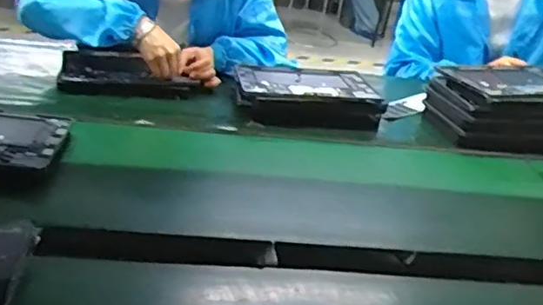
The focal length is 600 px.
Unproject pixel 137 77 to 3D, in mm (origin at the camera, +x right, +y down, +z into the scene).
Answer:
(-246, -138, 1092)

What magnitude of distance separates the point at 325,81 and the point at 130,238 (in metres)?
0.576

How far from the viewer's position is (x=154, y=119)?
101.4 centimetres

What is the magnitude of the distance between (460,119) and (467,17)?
51.7 cm

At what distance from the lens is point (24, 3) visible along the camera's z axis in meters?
1.004

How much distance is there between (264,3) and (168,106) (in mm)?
390

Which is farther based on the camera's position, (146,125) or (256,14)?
(256,14)

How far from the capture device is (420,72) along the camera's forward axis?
154.6cm

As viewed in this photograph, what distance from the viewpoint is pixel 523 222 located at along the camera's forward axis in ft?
3.223

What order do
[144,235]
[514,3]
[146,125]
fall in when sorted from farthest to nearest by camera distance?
[514,3] → [146,125] → [144,235]

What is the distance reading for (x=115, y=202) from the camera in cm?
79.7

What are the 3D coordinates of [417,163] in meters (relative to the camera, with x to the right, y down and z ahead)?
(0.241, 0.018, 1.038)

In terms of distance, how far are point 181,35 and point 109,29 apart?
303 millimetres

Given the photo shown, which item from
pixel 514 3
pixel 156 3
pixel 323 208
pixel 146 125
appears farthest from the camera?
pixel 514 3

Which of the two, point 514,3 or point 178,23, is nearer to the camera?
point 178,23

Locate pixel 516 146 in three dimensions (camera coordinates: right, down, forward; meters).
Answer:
(0.429, -0.012, 1.112)

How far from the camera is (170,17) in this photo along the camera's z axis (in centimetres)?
127.4

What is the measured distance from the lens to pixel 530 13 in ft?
4.821

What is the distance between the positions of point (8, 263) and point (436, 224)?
613 mm

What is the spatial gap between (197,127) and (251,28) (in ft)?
1.283

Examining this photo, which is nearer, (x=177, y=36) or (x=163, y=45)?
(x=163, y=45)

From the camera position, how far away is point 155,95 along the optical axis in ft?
3.593

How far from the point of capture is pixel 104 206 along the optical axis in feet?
2.583
